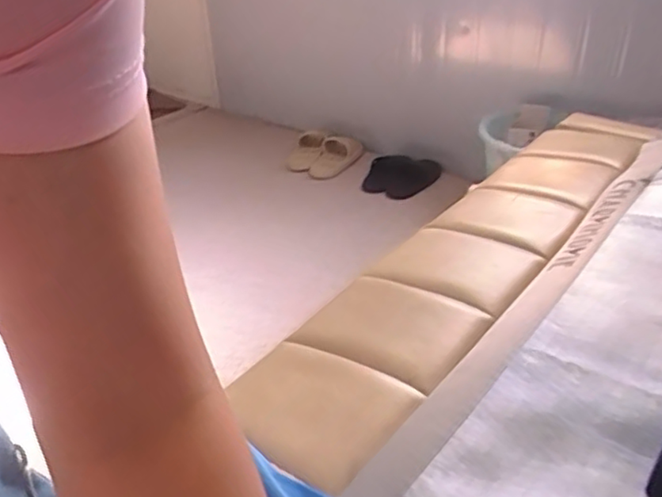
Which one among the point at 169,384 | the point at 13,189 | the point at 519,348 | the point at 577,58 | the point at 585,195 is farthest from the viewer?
the point at 577,58

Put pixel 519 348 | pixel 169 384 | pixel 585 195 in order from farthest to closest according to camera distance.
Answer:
pixel 585 195 → pixel 519 348 → pixel 169 384

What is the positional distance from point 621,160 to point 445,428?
711mm

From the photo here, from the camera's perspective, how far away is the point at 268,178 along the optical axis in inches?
80.81

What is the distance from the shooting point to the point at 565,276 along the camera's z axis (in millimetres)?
749

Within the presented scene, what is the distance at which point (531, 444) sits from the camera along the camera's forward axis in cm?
53.2

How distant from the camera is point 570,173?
1041mm

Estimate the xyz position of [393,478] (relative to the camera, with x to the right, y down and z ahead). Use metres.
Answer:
(0.052, 0.193, 0.515)

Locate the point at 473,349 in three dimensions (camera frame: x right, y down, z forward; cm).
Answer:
(15.7, 11.2, 67.8)

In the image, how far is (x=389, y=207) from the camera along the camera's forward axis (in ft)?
6.294

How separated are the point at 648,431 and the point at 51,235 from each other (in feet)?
1.679

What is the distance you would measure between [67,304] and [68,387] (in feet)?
0.114

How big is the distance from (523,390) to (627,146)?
68.9cm

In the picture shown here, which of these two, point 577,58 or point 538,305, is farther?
point 577,58

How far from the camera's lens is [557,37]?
1781 mm

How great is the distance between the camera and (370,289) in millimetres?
792

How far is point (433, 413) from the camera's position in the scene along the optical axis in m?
0.595

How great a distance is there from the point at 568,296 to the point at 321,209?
1271mm

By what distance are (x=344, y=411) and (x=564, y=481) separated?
0.716 ft

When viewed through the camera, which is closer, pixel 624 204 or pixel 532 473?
pixel 532 473

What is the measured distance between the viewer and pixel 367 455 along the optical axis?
572 mm

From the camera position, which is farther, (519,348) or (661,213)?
(661,213)

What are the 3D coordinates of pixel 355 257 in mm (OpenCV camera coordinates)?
(63, 23, 1620)
